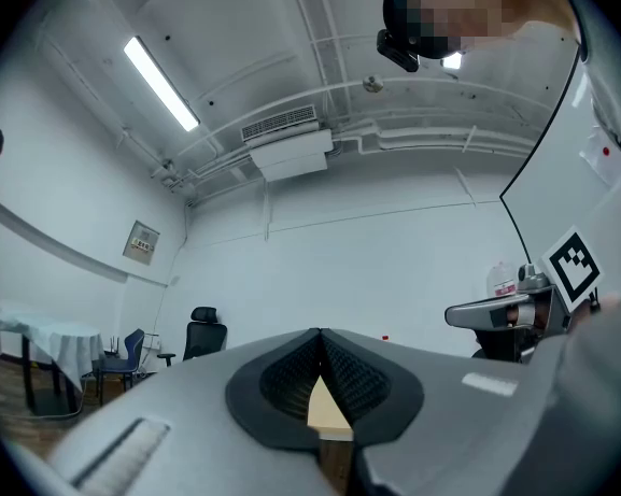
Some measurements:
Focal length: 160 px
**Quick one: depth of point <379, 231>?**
Somewhere near 1.56 m.

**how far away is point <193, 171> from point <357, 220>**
Best guess: 2.39 m.

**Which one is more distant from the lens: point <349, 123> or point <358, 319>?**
My answer is point <349, 123>.

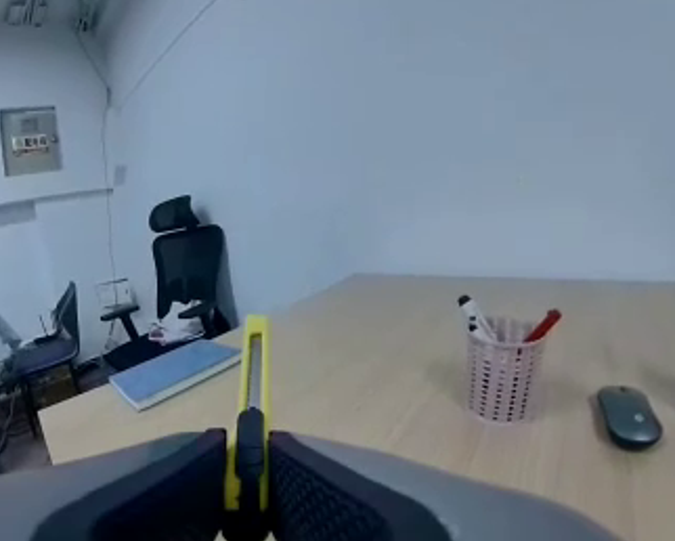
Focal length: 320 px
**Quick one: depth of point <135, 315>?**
Somewhere near 2.31 m.

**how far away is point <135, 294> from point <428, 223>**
Best guess: 2.25 m.

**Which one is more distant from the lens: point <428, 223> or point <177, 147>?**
My answer is point <177, 147>.

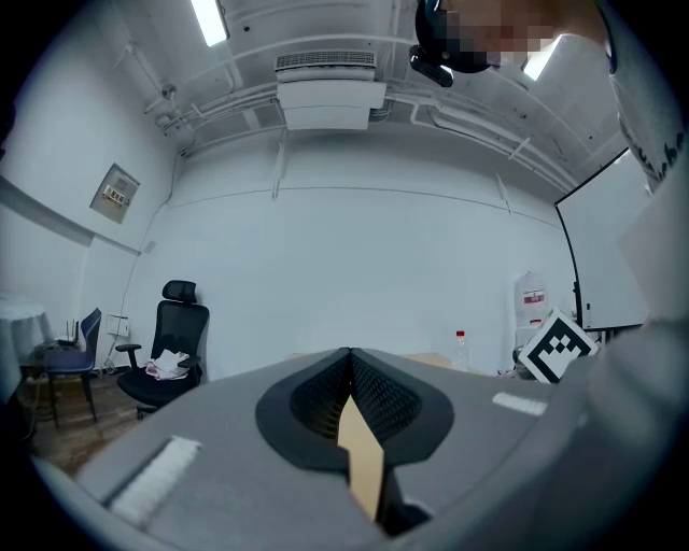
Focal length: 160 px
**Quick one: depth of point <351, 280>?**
Somewhere near 1.14 m.

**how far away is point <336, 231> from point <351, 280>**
Best guess: 0.40 m.

